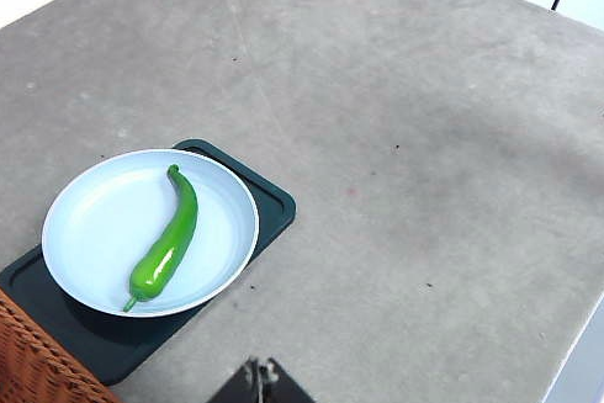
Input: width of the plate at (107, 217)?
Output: 20.1 centimetres
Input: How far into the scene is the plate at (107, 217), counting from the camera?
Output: 56.9 centimetres
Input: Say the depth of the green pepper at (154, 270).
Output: 50.5 centimetres
